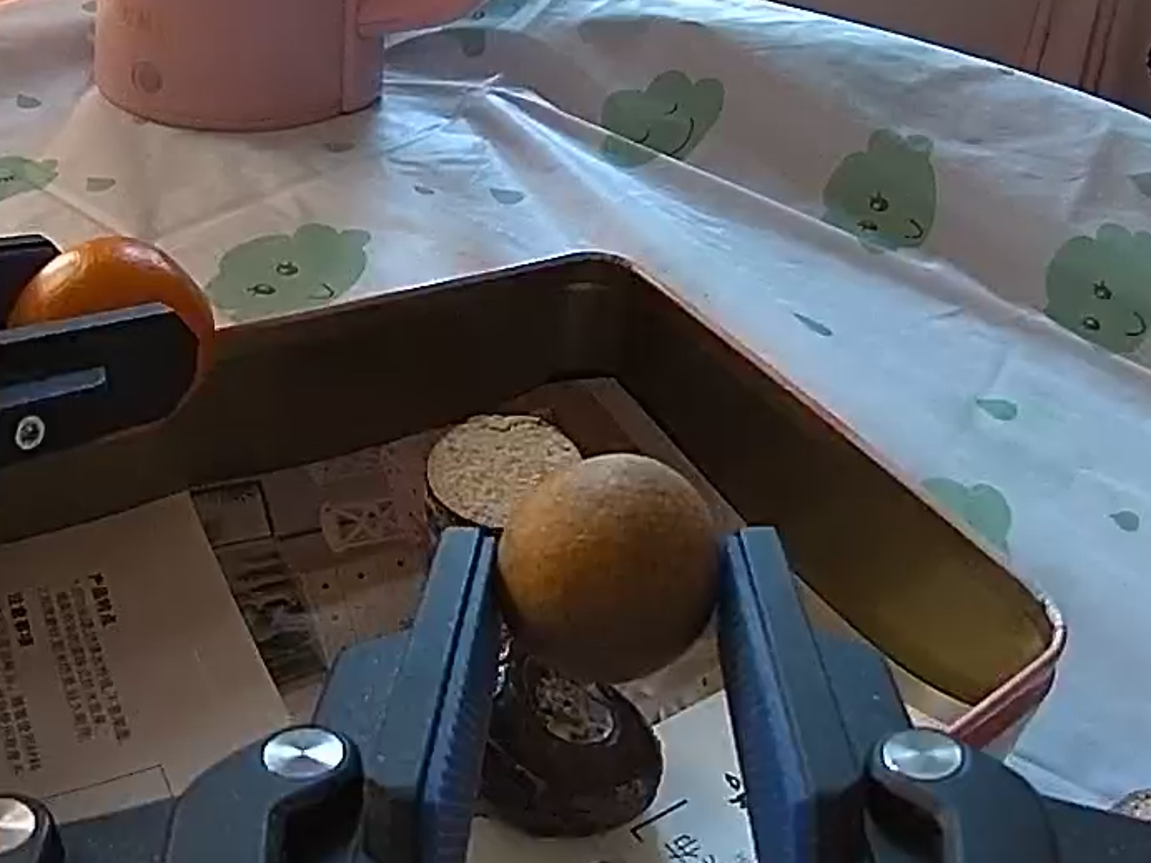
[request] If a sideways scanning beam hits the orange located at (110, 270) after the brownish-yellow round fruit located at (609, 547), is it travelling toward the left or right?
[reply] left
[request] Going left to right through the image, is the brownish-yellow round fruit located at (609, 547) the first of the brownish-yellow round fruit located at (609, 547) and the orange located at (110, 270) you would count?
[reply] no
[request] If you crop this photo from the bottom edge upward, is the brownish-yellow round fruit located at (609, 547) the last of the two to be cut away, compared with the orange located at (110, 270)?
[reply] no
